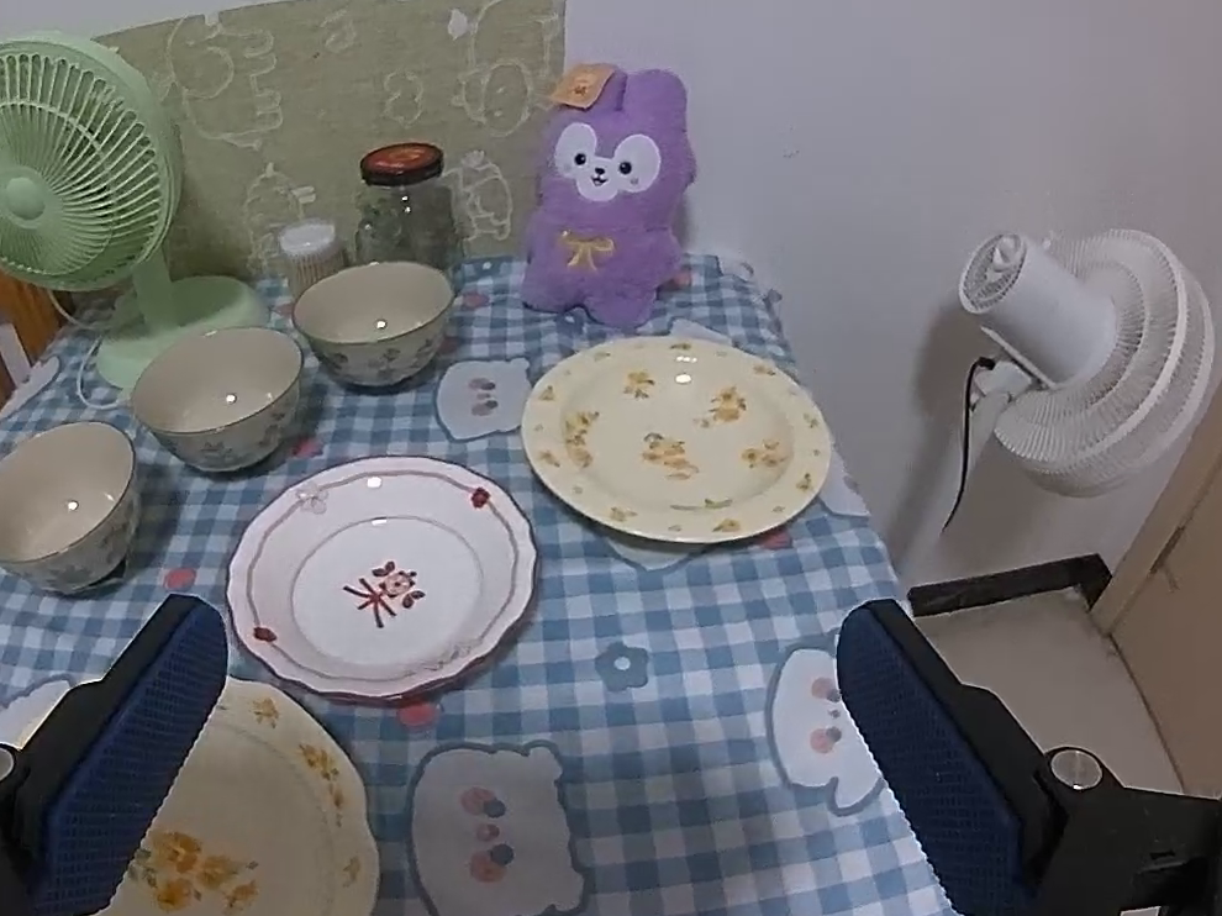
Quick check: width of the purple plush toy in cm? Answer in a sentence.

To fit around the purple plush toy, the fingers should spread 11.9 cm.

What's the spatial distance between the white fan at (1101, 326) and the red-trimmed white plate at (382, 577) in cm? Answer in a sentence.

Between the white fan at (1101, 326) and the red-trimmed white plate at (382, 577), the distance is 68.3 cm.

Can you tell me whether the yellow-flowered plate at (669, 437) or the red-trimmed white plate at (382, 577) is closer to the camera? Answer in a sentence.

Out of the yellow-flowered plate at (669, 437) and the red-trimmed white plate at (382, 577), closest to the camera is the red-trimmed white plate.

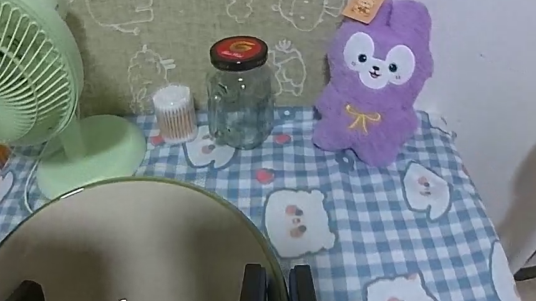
Quick check: width of the purple plush rabbit in cm? Answer in a sentence.

To fit around the purple plush rabbit, the fingers should spread 12.1 cm.

What's the spatial distance between the purple plush rabbit at (379, 62) and the beige bowl at (133, 262) in cm? Answer in a sentence.

Between the purple plush rabbit at (379, 62) and the beige bowl at (133, 262), the distance is 38.7 cm.

Can you tell me whether the purple plush rabbit or the beige bowl at (133, 262) is closer to the camera? Answer in a sentence.

Out of the purple plush rabbit and the beige bowl at (133, 262), closest to the camera is the beige bowl.

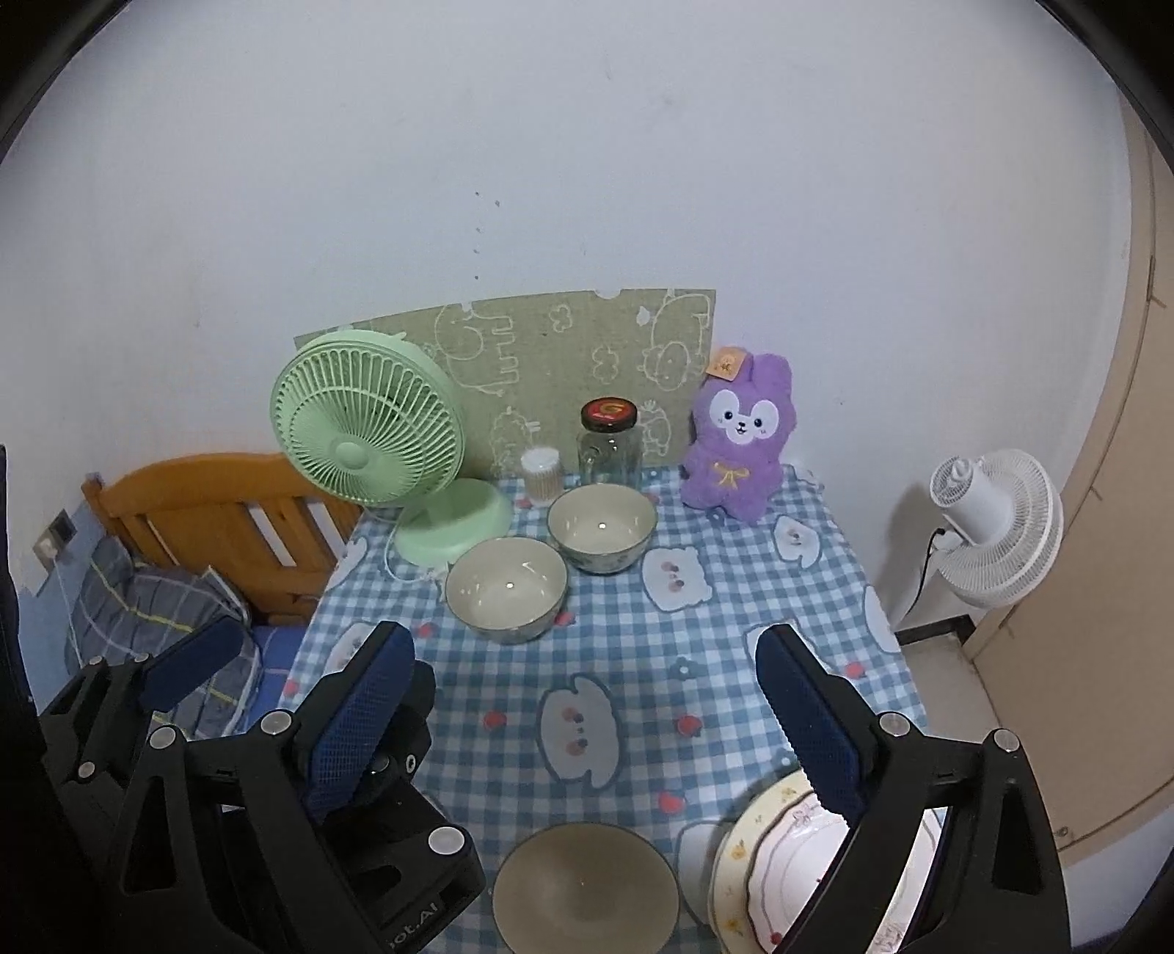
Quick check: width of the smaller bowl at (601, 525) in cm? Answer in a sentence.

To fit around the smaller bowl at (601, 525), the fingers should spread 12.2 cm.

What's the spatial distance between the green desk fan at (365, 412) and the purple plush toy at (743, 419) in cm? Answer in a sentence.

Between the green desk fan at (365, 412) and the purple plush toy at (743, 419), the distance is 43.6 cm.

Can you tell me whether the purple plush toy or the green desk fan is closer to the camera? Answer in a sentence.

Out of the purple plush toy and the green desk fan, closest to the camera is the green desk fan.

